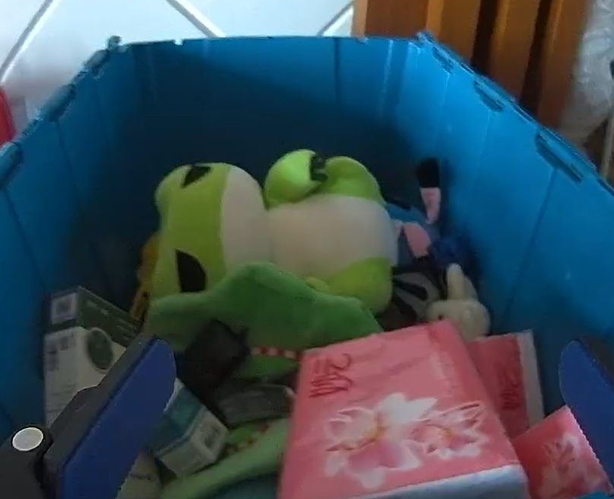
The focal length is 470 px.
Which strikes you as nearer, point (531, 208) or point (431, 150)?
point (531, 208)

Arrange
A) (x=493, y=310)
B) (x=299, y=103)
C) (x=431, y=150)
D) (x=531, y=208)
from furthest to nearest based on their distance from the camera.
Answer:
(x=299, y=103) > (x=431, y=150) > (x=493, y=310) > (x=531, y=208)

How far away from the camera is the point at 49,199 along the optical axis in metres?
0.312

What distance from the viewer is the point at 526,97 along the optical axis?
0.878m

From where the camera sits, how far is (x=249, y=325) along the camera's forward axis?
336mm

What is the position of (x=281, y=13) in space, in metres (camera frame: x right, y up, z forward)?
(-0.054, 0.414, 0.758)

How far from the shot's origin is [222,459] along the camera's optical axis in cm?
28.4

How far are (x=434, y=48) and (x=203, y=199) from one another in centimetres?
32.7

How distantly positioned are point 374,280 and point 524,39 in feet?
2.223

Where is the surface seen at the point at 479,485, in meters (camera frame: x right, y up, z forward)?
(0.054, -0.081, 0.136)

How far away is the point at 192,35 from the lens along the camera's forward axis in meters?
0.738

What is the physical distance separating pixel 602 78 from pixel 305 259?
33.61 inches

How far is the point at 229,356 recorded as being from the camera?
0.323 meters

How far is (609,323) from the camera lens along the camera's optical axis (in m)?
0.236

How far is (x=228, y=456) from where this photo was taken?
27.3 centimetres

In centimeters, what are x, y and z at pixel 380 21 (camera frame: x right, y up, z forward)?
(11.5, 37.6, 70.7)

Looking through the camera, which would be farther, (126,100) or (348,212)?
(126,100)

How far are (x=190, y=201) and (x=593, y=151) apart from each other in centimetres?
101.1

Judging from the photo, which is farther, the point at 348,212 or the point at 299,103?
the point at 299,103

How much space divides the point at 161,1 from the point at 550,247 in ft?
2.306

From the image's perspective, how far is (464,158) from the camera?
1.381ft

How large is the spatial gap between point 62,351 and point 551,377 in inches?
12.88

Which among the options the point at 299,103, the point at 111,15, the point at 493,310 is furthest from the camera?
the point at 111,15
